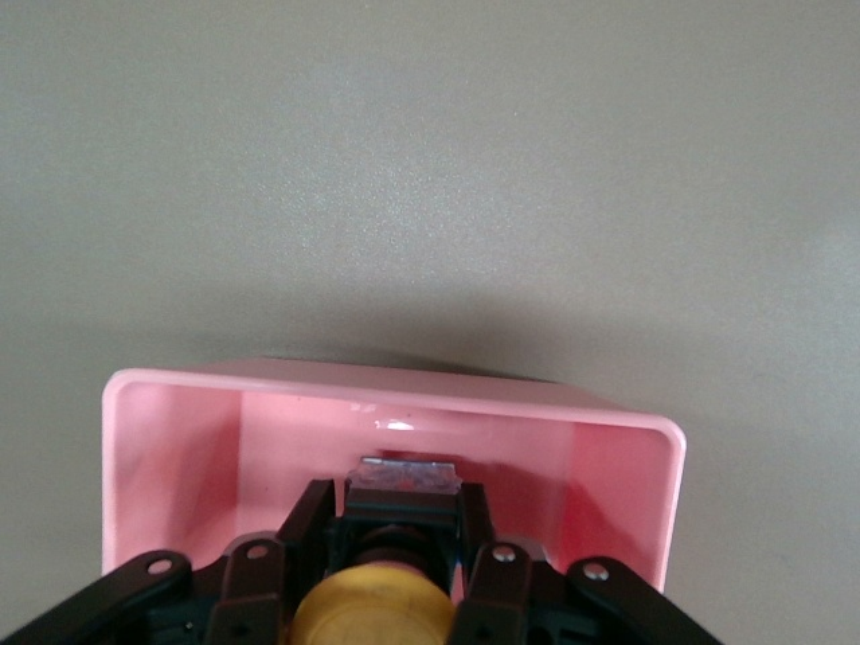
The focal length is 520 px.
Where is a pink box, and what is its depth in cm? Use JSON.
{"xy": [212, 449], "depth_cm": 17.8}
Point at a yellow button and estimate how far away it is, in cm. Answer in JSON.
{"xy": [371, 604], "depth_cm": 11.0}
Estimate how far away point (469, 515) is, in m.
0.134
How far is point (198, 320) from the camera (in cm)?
19.8
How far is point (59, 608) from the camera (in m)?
0.095
